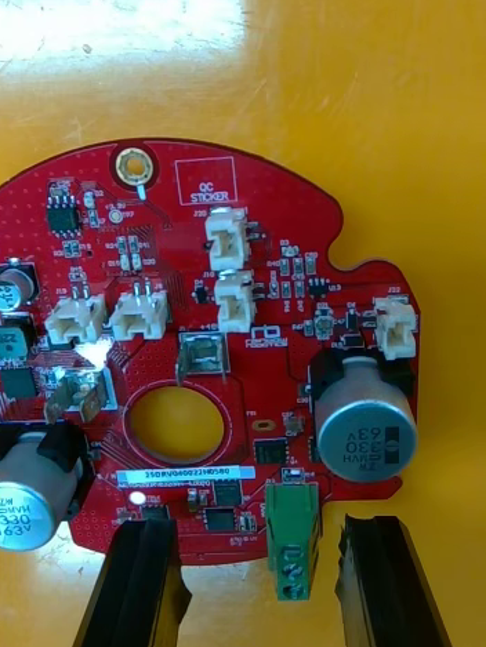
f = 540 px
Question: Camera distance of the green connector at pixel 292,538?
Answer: 10.5 cm

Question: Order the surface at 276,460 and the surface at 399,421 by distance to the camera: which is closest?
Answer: The surface at 399,421

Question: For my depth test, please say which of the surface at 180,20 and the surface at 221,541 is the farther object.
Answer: The surface at 221,541

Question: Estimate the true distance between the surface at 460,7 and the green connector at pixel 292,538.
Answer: 10.0 cm

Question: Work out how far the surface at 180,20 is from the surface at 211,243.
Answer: 4.1 cm

